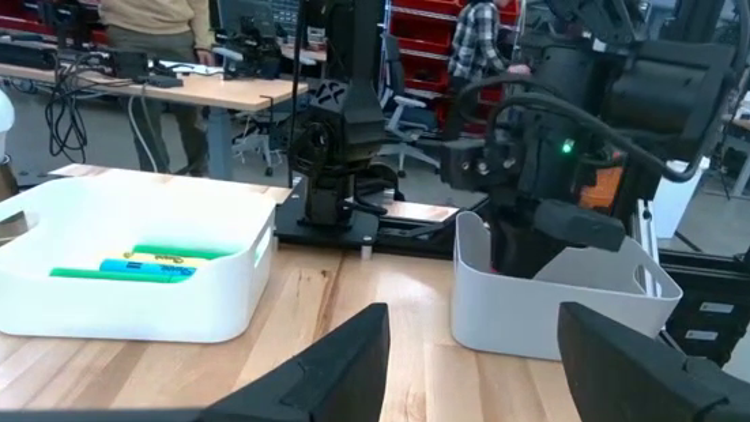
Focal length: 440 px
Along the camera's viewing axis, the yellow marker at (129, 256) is 40.9 centimeters out.
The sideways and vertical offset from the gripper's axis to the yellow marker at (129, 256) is 29.9 centimeters to the left and 9.0 centimeters down.
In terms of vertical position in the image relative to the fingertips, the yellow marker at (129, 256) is further up.
